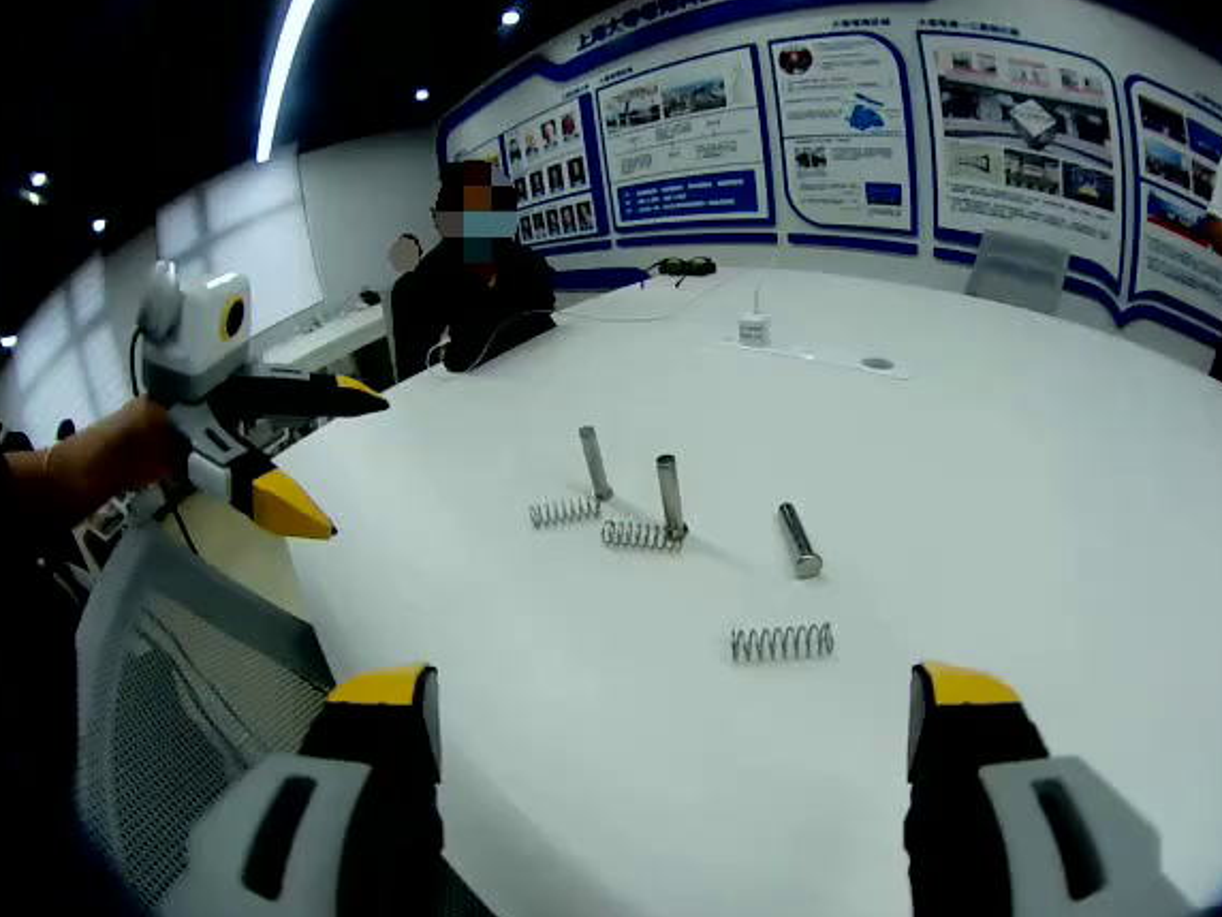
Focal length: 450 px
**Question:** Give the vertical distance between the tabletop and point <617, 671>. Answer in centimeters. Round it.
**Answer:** about 0cm

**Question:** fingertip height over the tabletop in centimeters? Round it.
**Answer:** about 8cm

